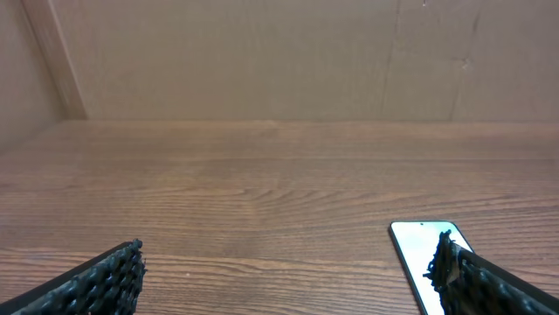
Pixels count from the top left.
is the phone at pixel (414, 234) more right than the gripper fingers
Yes.
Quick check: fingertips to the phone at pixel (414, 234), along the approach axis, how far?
Approx. 176 millimeters.
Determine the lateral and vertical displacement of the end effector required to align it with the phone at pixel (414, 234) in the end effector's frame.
151 millimeters to the right; 144 millimeters down.
